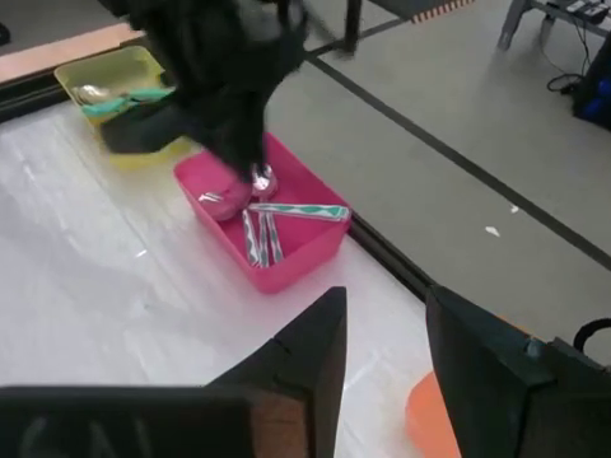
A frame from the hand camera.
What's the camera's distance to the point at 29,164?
22.9 inches

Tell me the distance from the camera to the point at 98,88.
25.1 inches

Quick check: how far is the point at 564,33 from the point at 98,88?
118.5 inches

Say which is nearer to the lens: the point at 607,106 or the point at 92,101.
the point at 92,101

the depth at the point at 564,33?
101.1 inches

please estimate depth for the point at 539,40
100.3 inches

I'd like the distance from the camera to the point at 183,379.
15.7 inches

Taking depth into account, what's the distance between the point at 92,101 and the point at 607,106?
90.2 inches

